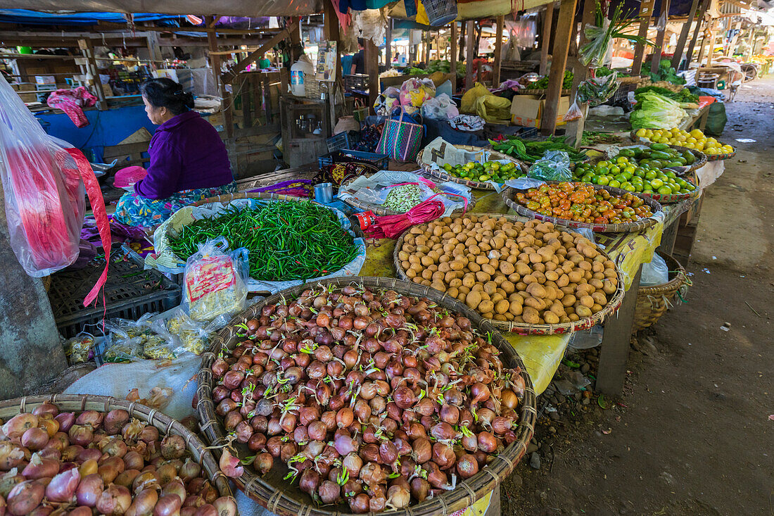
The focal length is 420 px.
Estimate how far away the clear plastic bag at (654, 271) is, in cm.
395.5
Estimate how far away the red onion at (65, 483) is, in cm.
106.5
